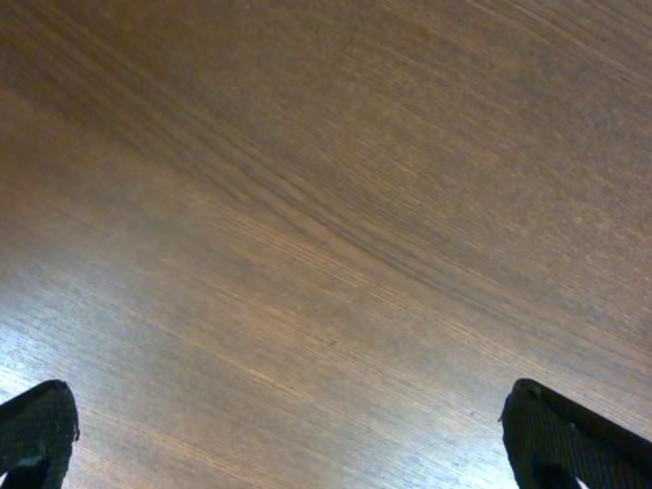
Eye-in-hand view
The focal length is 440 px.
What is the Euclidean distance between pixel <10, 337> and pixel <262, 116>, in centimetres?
23.0 centimetres
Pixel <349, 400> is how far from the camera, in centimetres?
30.2 centimetres
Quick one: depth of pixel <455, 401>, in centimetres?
30.4 centimetres
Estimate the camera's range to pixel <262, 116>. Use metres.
0.273 metres
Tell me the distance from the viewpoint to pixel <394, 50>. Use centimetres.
27.0 centimetres
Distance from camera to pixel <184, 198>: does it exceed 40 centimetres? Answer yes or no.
No
